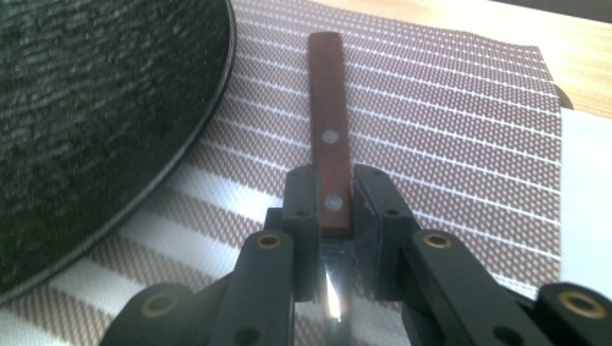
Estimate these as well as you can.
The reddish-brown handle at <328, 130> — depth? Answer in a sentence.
Relative to the camera, the reddish-brown handle at <328, 130> sits at a depth of 0.101 m.

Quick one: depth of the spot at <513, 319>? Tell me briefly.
The spot at <513, 319> sits 0.047 m from the camera.

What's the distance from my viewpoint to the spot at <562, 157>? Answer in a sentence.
From the lens, the spot at <562, 157> is about 0.120 m away.

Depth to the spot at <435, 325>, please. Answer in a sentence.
Measured from the camera, the spot at <435, 325> is 0.062 m away.

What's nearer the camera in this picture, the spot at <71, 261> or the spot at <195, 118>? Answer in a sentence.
Of the spot at <71, 261> and the spot at <195, 118>, the lower depth value goes to the spot at <71, 261>.

